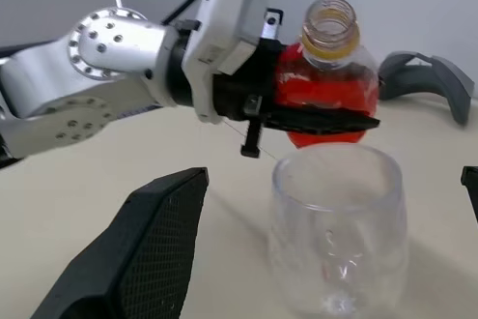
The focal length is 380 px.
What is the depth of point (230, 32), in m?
0.184
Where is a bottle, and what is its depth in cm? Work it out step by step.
Position in the image: (324, 71)
Endpoints: (286, 48), (371, 58)
Span in the image = √((371 - 286)² + (58 - 48)²) = 86 px
Real span ≈ 5.3 cm
Distance from the camera = focal length × real span / span in the image = 380 × 5.3 / 86 = 23.4 cm
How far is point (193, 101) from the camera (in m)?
0.234
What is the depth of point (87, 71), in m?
0.239
